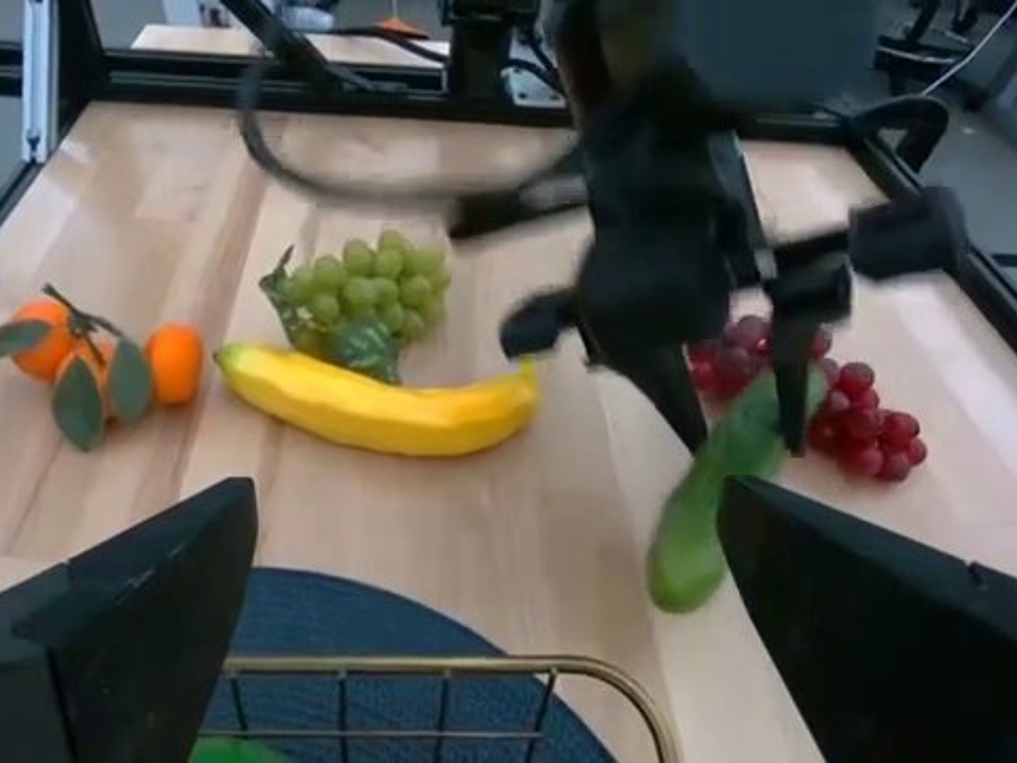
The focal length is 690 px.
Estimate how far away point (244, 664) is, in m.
0.176
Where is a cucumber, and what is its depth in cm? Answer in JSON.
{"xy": [744, 452], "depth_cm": 30.4}
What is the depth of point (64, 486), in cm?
35.0
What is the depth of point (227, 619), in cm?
9.4
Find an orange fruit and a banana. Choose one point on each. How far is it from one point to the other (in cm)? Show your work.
Orange fruit: at (174, 342), depth ≈ 37.3 cm
Banana: at (367, 414), depth ≈ 36.1 cm
Difference in the image plane ≈ 11.3 cm
Depth difference = 37.3 - 36.1 = 1.2 cm
Total distance = √(difference in the image plane² + depth difference²) = √(11.3² + 1.2²) = 11.4 cm
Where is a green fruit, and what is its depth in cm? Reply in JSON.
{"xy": [359, 257], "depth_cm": 40.3}
